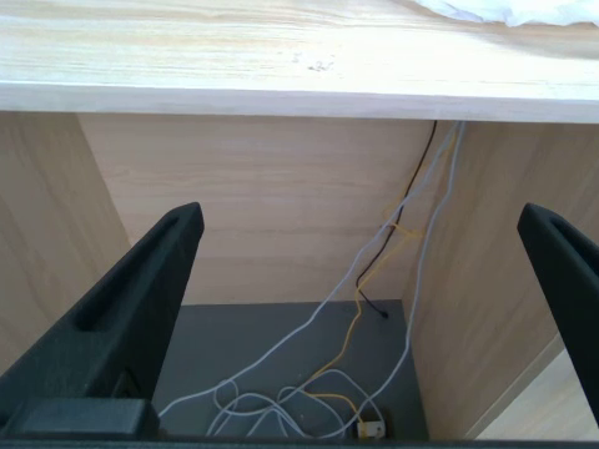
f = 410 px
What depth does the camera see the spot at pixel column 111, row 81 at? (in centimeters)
Close to 26.2 centimeters.

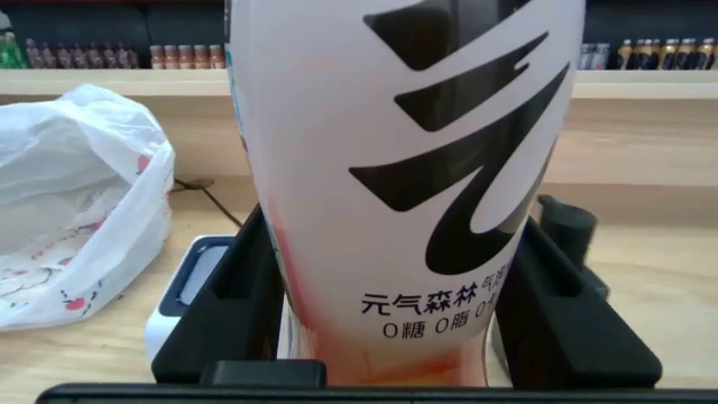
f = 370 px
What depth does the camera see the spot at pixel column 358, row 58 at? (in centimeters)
Close to 4.9 centimeters.

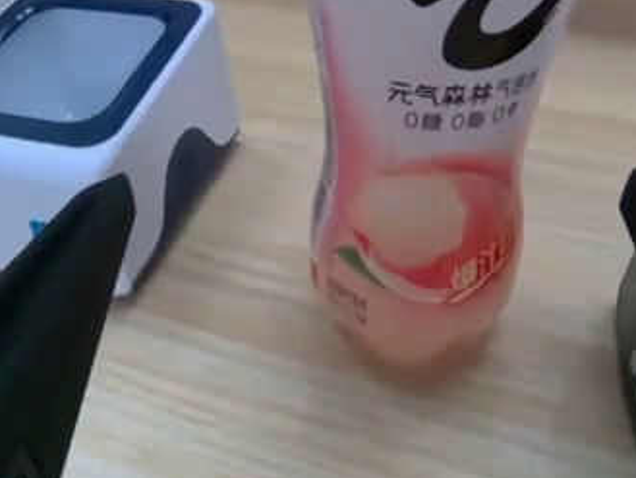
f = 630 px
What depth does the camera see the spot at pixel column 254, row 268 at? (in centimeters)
Close to 24.8 centimeters.

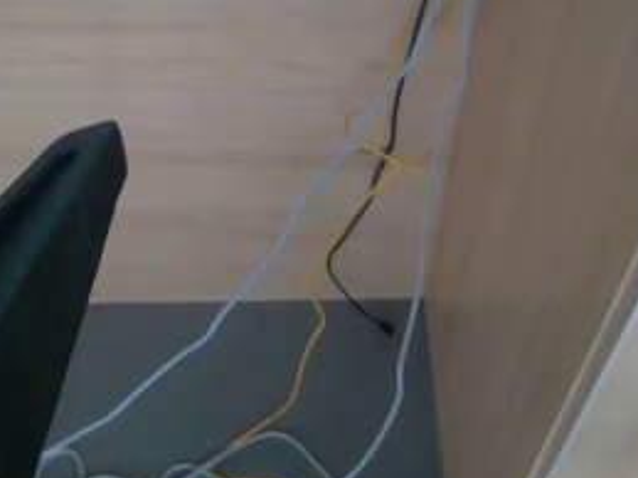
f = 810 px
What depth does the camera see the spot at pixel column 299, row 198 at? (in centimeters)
Close to 109.9 centimeters.

